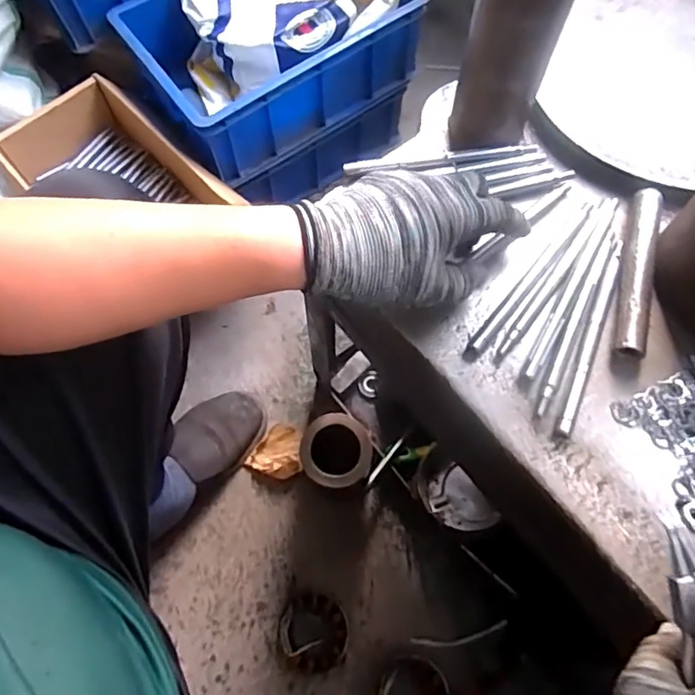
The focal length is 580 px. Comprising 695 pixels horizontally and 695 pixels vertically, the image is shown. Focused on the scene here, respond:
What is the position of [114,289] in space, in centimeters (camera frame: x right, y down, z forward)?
(-15.3, -3.9, 36.4)

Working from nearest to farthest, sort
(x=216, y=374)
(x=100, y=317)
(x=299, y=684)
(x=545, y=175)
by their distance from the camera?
(x=100, y=317), (x=545, y=175), (x=299, y=684), (x=216, y=374)

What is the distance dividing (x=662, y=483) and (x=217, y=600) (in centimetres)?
58.4

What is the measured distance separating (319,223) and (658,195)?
0.277 metres

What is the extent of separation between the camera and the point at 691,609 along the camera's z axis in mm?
311

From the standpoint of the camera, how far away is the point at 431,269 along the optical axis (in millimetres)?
380

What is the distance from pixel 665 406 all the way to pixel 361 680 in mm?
529

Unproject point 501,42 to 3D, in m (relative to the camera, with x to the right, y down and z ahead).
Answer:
(0.109, -0.219, 0.400)

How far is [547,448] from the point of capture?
16.15 inches

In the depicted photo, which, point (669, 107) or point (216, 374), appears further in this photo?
point (216, 374)

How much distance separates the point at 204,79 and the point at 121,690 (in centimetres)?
80.4

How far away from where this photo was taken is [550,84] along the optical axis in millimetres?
496

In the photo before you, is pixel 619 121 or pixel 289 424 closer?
pixel 619 121

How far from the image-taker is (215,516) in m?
0.812

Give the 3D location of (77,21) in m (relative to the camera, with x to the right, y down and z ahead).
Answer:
(-0.403, -0.487, 0.785)

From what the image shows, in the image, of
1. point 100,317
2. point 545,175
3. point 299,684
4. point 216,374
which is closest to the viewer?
point 100,317

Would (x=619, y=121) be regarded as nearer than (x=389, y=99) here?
Yes

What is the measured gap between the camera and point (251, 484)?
82.5 centimetres

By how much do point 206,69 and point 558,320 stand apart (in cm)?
72.1

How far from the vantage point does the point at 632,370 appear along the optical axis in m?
0.429

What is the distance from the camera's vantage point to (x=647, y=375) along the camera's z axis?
427 mm

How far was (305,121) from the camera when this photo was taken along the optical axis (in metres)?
0.835

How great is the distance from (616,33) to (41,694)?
652mm
